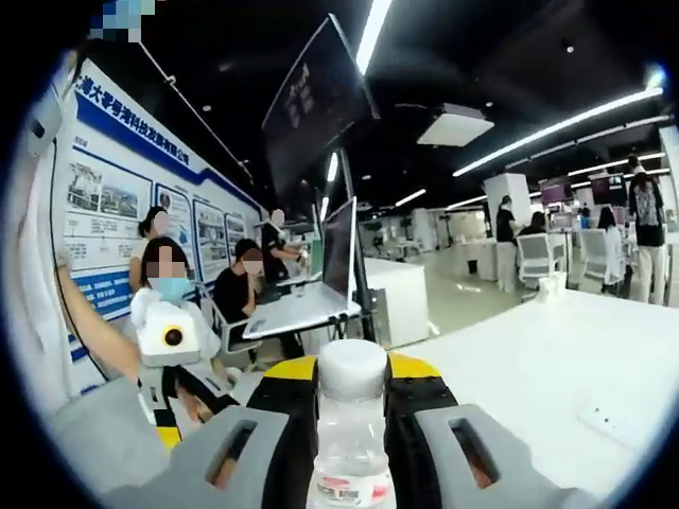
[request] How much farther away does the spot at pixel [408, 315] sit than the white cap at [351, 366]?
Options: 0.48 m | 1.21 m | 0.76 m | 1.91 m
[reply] 1.91 m
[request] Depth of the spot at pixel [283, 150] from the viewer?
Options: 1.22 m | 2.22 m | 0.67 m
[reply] 0.67 m
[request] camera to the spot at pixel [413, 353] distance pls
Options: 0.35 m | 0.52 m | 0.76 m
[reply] 0.52 m
